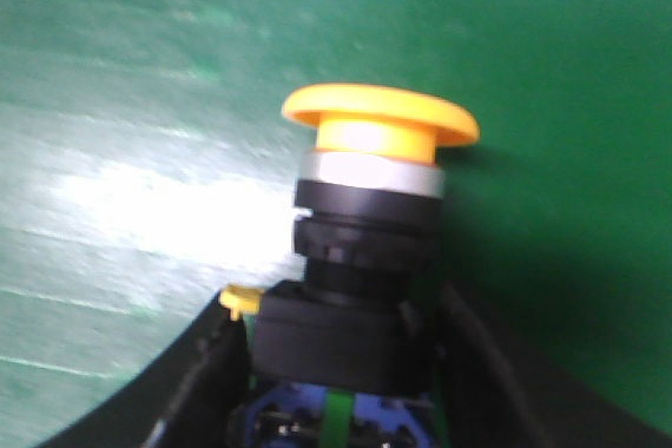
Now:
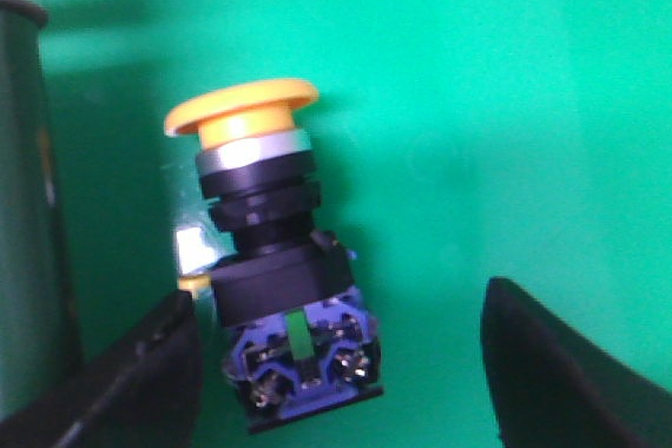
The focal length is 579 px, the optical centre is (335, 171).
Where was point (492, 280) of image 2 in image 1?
on the gripper
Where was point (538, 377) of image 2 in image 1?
on the gripper
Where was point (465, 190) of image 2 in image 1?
out of view
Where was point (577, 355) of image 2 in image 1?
on the gripper
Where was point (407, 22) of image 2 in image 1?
out of view
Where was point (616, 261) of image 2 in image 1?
out of view
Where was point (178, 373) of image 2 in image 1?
on the gripper
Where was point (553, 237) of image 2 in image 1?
out of view
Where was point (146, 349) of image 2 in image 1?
on the gripper
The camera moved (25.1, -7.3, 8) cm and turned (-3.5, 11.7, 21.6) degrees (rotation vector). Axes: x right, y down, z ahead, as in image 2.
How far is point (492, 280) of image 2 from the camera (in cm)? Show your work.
Same point in image 1: it moves with the camera, so can't triangulate
Depth by eye ≈ 11.5 cm
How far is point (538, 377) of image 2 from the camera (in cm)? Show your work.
Same point in image 1: it moves with the camera, so can't triangulate
Depth by eye ≈ 8.9 cm
